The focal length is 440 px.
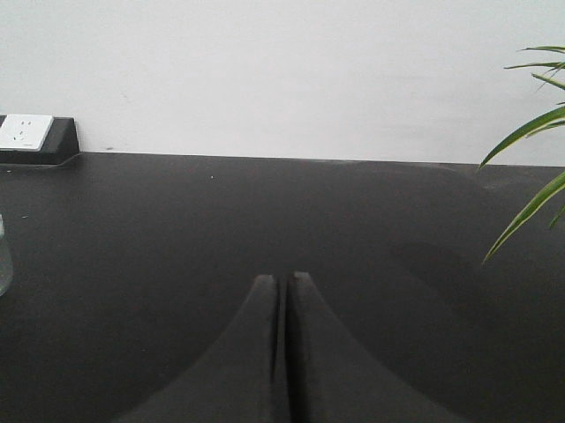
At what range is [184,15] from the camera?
2.532 ft

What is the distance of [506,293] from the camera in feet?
1.519

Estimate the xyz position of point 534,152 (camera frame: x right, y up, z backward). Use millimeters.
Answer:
(507, 92, -892)

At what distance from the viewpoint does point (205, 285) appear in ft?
1.491

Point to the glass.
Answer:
(3,257)

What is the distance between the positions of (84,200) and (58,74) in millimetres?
314

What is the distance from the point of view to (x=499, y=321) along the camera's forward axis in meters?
0.420

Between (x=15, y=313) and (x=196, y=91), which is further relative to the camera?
(x=196, y=91)

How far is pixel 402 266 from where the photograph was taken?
50.5 cm

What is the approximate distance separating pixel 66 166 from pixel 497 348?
2.372 feet

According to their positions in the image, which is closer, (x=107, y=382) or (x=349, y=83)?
(x=107, y=382)

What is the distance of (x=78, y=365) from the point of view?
347mm

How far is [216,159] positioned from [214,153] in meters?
0.026

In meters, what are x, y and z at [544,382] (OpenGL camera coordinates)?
(0.207, -0.149, -0.350)

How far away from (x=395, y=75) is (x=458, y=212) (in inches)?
11.92

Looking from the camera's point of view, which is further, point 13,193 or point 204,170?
point 204,170

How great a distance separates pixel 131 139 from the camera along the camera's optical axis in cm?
86.2

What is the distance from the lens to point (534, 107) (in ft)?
2.801
